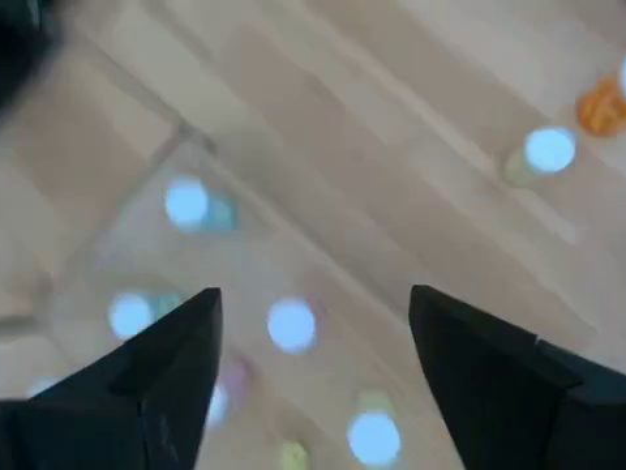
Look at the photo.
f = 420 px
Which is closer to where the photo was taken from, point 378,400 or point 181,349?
Point 181,349.
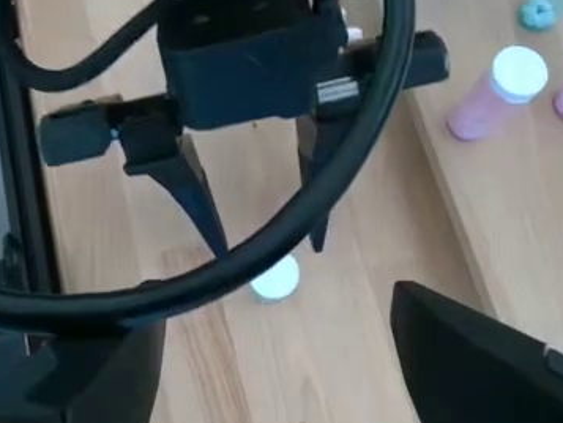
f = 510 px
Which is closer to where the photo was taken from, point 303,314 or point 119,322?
Point 119,322.
